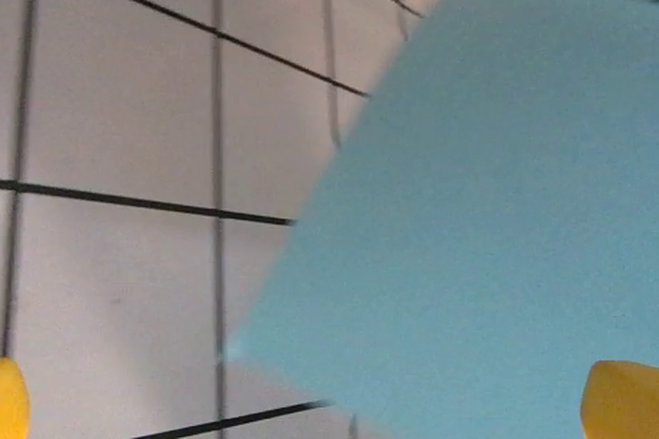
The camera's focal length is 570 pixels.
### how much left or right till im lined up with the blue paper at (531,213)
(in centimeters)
7.9 centimeters right.

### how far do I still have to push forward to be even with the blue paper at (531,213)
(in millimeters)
Approximately 99 millimeters.

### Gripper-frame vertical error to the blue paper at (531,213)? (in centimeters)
2.3 centimeters down.

